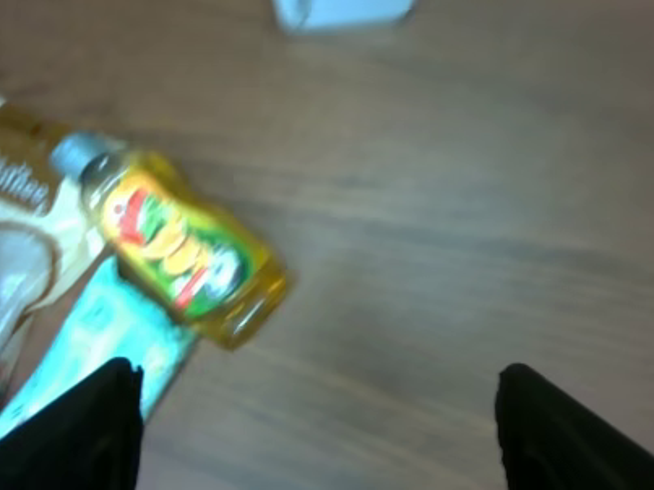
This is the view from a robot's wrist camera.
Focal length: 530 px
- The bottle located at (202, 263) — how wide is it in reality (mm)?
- 56mm
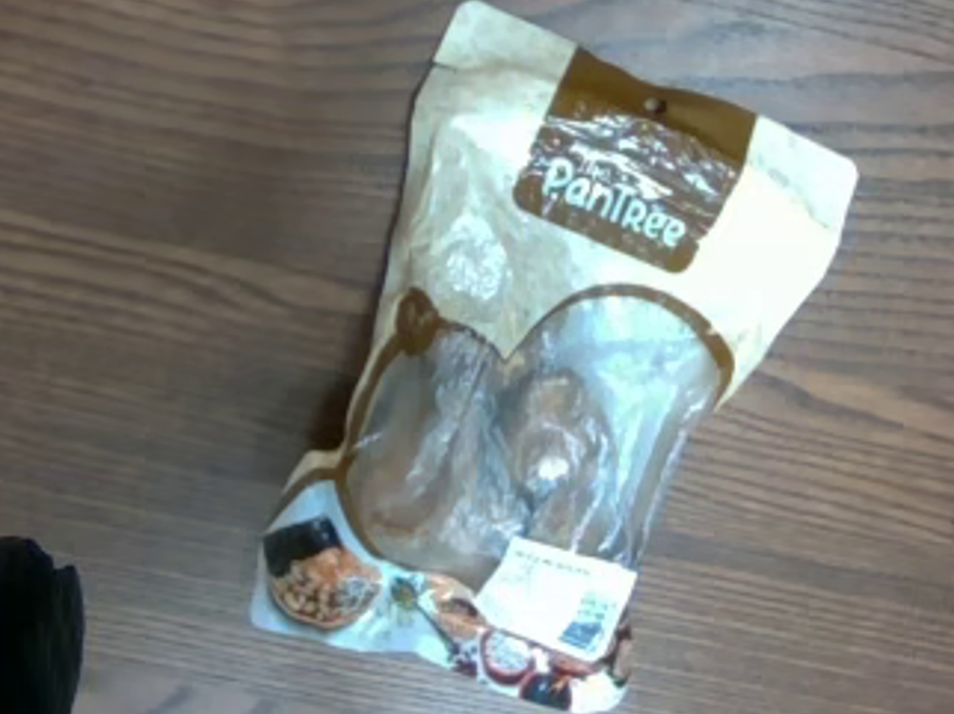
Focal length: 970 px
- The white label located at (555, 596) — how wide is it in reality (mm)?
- 46mm
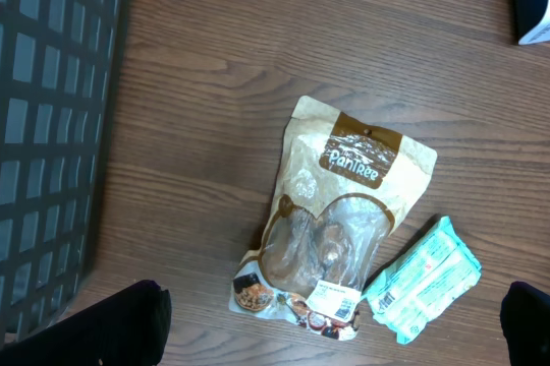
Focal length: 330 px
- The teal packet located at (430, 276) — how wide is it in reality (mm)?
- 73mm
